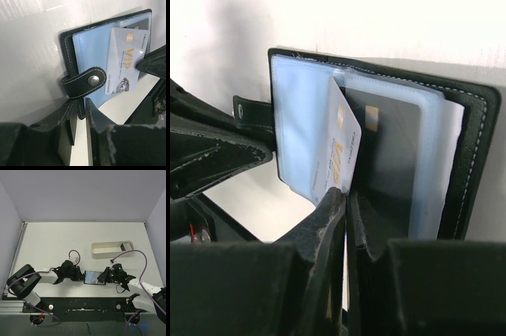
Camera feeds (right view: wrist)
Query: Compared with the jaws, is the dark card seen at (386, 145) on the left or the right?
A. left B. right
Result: B
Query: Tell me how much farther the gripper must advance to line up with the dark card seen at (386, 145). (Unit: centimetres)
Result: 0.6 cm
